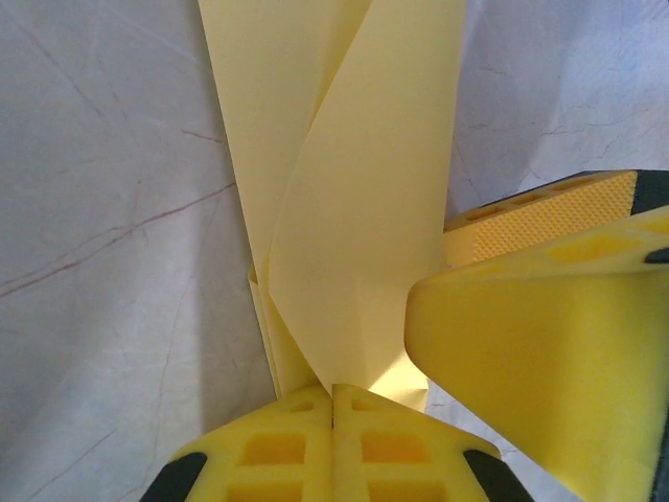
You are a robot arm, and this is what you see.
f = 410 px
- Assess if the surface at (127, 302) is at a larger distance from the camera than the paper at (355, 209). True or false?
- False
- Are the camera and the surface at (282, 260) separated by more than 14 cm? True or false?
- False
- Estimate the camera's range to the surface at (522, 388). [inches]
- 2.3 in
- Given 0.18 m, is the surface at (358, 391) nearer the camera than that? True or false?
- True
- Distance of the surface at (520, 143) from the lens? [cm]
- 14.6 cm
